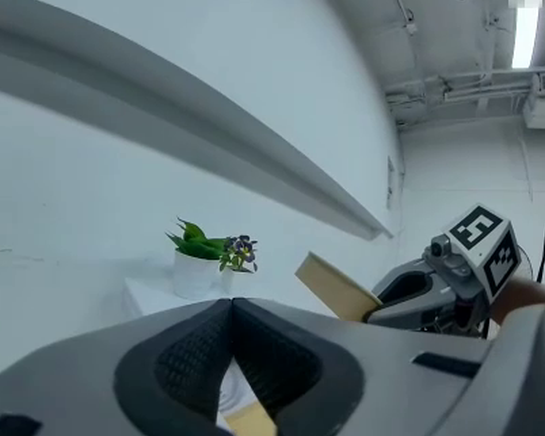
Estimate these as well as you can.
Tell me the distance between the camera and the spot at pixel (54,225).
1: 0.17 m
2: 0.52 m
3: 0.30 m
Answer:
3
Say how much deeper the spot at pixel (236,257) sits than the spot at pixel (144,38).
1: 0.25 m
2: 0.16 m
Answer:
1
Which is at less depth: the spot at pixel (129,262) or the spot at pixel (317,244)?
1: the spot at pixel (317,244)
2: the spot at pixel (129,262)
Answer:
2
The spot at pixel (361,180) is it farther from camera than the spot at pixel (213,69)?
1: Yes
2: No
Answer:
1
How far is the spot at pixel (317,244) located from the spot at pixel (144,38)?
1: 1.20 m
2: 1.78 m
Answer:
1
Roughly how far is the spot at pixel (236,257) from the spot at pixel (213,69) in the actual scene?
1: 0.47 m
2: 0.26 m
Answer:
1
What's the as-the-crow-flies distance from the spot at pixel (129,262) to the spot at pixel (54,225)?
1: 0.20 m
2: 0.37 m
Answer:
1
